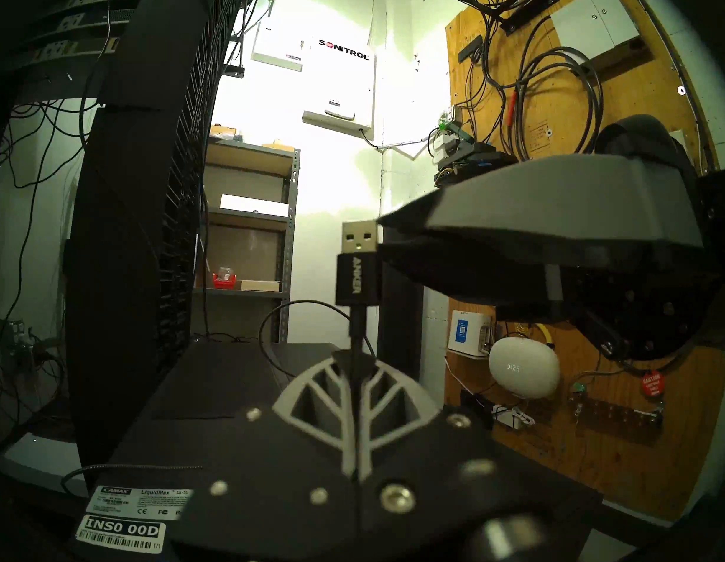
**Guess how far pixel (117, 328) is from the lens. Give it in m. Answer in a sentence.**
In this image, the depth of pixel (117, 328) is roughly 0.4 m.

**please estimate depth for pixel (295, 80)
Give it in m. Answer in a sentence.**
The distance between the lens and pixel (295, 80) is 1.8 m.

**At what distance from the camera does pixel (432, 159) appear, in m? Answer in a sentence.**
Along the camera's viewing axis, pixel (432, 159) is 1.8 m out.

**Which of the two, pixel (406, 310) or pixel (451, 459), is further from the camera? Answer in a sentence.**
Comparing pixel (451, 459) and pixel (406, 310), the more distant object is pixel (406, 310).

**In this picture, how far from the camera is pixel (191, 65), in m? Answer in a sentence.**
Pixel (191, 65) lies at roughly 0.4 m from the camera.

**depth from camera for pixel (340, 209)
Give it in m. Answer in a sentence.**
By my estimate, pixel (340, 209) is 1.9 m from the camera.

